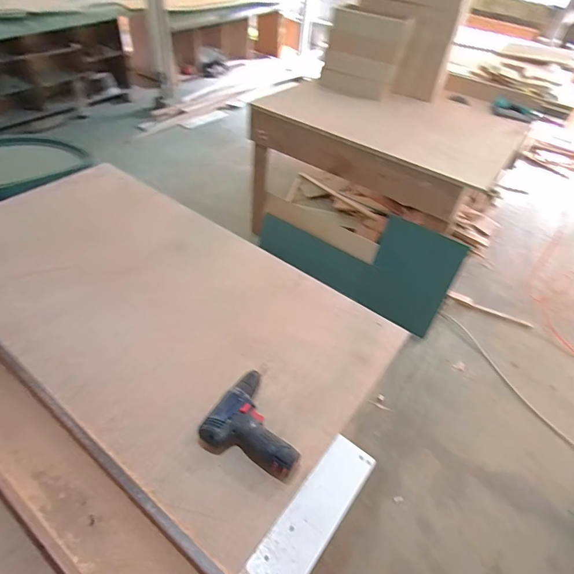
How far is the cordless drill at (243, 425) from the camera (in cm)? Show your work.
Endpoints: (220, 398), (292, 470)
Real size ~ 19.7 cm
Size in the image = sqrt((292 - 220)**2 + (470 - 398)**2) = 102 px
Focal length ~ 400 px
Depth = focal length * real size / size in the image = 400 * 19.7 / 102 = 77.3 cm
